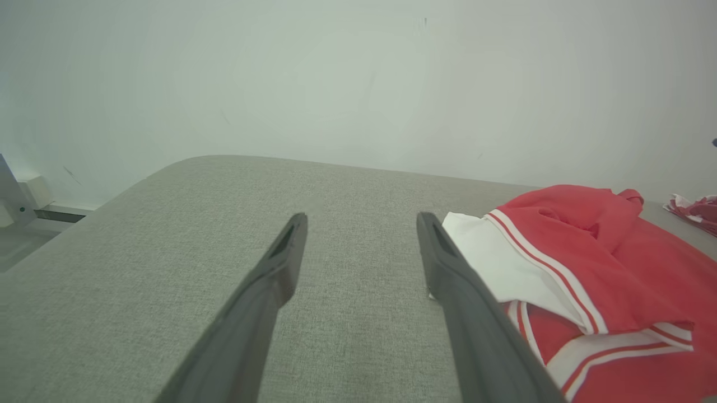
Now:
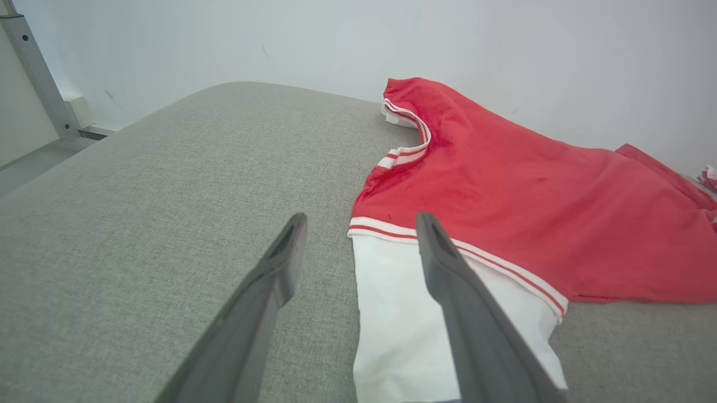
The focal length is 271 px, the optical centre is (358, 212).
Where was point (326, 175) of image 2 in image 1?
hidden
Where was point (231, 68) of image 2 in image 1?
[194, 138]
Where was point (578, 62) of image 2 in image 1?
[531, 106]
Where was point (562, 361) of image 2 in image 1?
out of view
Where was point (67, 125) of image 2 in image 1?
[22, 208]
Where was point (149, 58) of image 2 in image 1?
[109, 134]
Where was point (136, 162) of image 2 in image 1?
[70, 281]
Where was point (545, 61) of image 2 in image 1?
[501, 108]
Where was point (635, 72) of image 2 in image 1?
[586, 109]
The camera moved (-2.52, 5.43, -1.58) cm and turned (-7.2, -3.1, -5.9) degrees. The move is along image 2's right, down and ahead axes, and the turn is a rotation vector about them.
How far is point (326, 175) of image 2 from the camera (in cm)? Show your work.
Match in image 1: hidden, so can't triangulate
Depth by eye ≈ 25.9 cm
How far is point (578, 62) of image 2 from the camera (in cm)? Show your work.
Match in image 1: (531, 106)
Lens distortion: too large to triangulate
Depth by eye ≈ 53.7 cm
